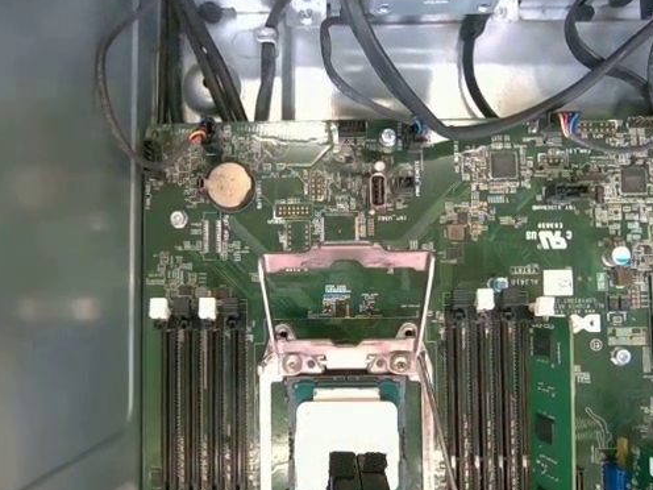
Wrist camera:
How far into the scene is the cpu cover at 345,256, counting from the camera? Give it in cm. The depth is 22.7 centimetres.
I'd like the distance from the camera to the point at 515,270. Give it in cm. 23.0 centimetres from the camera.
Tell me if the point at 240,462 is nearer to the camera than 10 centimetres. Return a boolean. false
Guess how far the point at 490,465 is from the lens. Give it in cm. That's 21.9 centimetres.
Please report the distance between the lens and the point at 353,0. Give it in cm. 17.2 centimetres from the camera.
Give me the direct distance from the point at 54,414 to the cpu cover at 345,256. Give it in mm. Around 124 millimetres, point to point.
